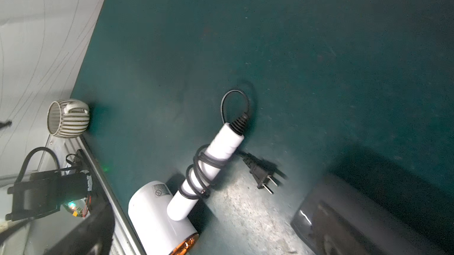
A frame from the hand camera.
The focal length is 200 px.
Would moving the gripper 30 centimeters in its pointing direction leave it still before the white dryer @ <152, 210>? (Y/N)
N

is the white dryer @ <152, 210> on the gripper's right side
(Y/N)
N

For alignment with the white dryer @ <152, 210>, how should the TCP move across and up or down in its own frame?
left by 9.5 centimeters and down by 20.6 centimeters

